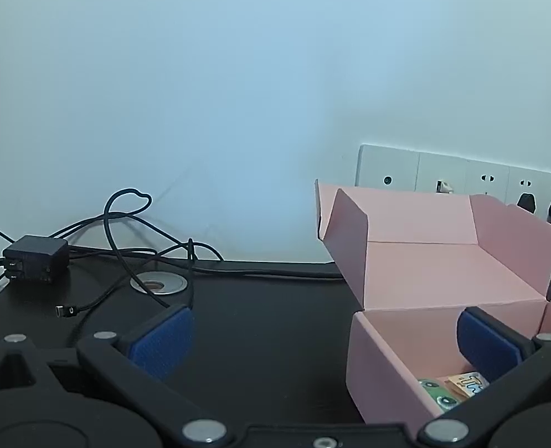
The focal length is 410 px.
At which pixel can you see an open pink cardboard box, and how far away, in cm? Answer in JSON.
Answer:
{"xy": [383, 364], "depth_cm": 19.8}

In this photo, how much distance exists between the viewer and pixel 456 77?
0.53m

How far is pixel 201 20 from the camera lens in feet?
1.50

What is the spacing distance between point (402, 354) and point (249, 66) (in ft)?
1.23

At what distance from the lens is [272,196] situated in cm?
51.9

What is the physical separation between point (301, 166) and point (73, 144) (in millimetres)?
290

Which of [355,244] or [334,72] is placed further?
[334,72]

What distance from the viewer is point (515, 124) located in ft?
1.83

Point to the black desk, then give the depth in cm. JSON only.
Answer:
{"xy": [269, 311], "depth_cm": 38.0}

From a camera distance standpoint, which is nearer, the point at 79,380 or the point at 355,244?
the point at 79,380

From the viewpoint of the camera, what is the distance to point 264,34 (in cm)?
47.5

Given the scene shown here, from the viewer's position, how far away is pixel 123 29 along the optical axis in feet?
1.46

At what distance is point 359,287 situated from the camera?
0.26 m

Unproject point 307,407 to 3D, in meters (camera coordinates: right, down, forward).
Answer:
(0.018, 0.116, 0.242)

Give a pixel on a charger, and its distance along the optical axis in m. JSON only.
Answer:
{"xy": [37, 258], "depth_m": 0.355}

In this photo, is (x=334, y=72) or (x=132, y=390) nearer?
(x=132, y=390)

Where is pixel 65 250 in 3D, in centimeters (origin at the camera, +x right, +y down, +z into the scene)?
(-22.3, 2.9, 39.7)

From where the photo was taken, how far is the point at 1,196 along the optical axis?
45.6 centimetres

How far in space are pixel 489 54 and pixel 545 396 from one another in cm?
60.3

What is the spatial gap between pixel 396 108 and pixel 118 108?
358 mm
